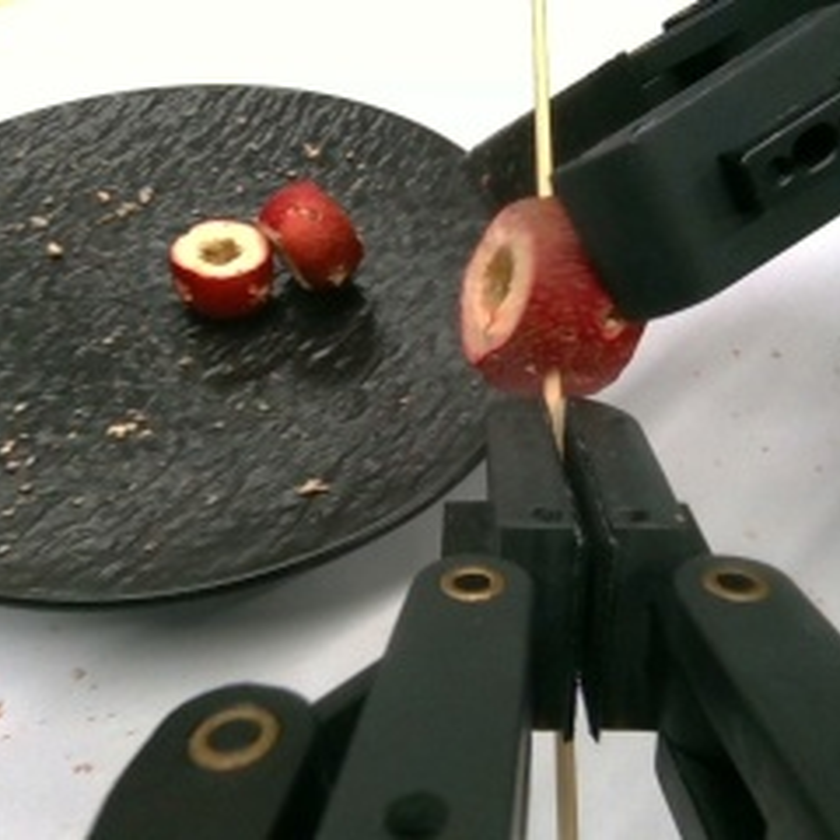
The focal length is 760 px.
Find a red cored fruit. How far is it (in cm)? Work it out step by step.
Pixel: (544, 327)
Edge pixels: (484, 239), (589, 392)
Size in pixels = √((589 - 484)² + (392 - 239)²) = 186 px
Actual size ≈ 2.4 cm
Depth = focal length × actual size / size in pixels = 760 × 2.4 / 186 = 9.8 cm
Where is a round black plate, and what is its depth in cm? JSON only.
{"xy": [57, 446], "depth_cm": 18.6}
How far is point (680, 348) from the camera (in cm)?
24.3
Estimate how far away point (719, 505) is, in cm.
20.5
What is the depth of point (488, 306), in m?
0.098
